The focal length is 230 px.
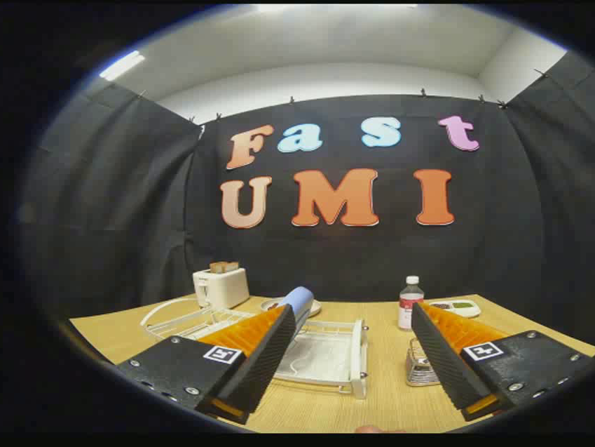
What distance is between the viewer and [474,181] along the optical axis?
71.9 cm

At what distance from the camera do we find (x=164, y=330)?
0.401 m

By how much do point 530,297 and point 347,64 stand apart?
190.1 centimetres

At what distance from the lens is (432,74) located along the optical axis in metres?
1.037

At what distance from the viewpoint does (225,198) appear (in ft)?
3.501

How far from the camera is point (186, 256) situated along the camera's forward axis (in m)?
1.098

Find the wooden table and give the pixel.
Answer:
[382,401]

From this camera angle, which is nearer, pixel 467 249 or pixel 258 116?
pixel 467 249

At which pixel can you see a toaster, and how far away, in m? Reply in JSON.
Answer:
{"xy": [219, 287], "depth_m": 0.680}

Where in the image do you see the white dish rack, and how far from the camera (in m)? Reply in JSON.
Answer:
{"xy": [318, 352], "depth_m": 0.409}

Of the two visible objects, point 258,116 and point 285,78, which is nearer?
point 258,116

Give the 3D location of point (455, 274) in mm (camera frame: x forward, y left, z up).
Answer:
(704, -595, -228)

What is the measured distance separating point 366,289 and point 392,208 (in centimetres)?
37.2

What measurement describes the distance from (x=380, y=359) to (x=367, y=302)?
378 millimetres

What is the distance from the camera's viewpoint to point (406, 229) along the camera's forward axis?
0.789m

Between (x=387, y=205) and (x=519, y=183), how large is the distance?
2.120ft

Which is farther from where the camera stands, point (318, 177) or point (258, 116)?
point (258, 116)

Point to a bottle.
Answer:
(409, 301)

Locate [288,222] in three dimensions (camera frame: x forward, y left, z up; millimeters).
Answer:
(943, 39, 7)

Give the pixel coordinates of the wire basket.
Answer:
(418,368)

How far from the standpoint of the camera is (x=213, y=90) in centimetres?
143.4

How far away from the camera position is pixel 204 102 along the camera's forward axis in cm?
142.5
